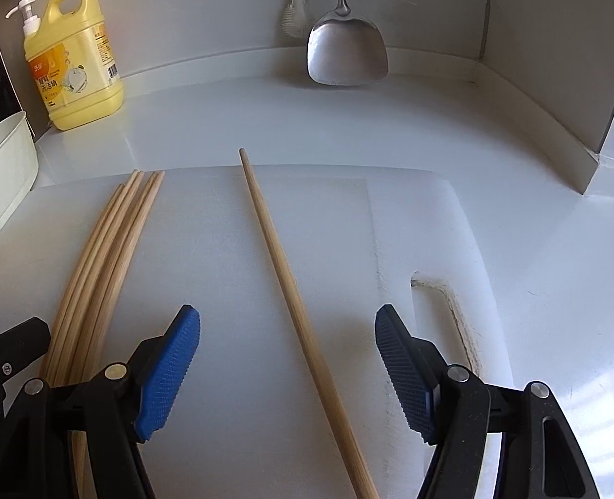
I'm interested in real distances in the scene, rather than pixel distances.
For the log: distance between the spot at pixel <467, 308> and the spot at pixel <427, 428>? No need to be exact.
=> 8 centimetres
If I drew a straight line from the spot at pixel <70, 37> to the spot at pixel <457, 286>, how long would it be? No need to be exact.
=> 49 centimetres
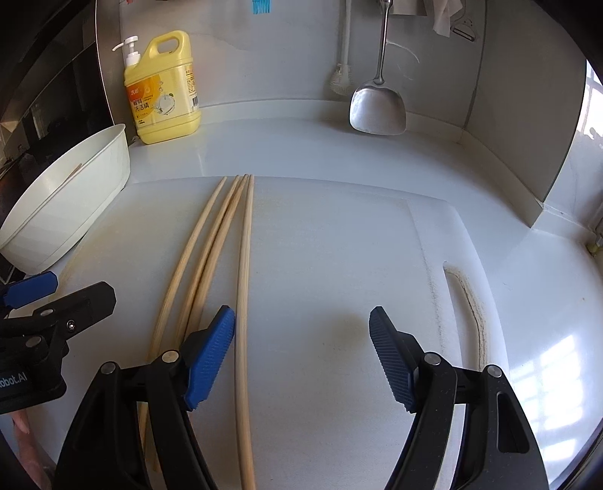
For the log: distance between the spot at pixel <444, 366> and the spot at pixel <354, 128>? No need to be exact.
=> 39 centimetres
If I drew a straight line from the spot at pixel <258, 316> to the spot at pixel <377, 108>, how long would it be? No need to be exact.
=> 35 centimetres
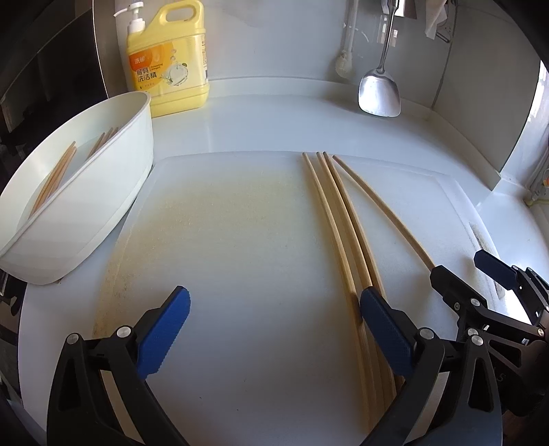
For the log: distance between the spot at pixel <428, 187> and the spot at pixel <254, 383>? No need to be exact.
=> 25 centimetres
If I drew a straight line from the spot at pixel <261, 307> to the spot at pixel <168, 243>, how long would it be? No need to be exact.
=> 8 centimetres
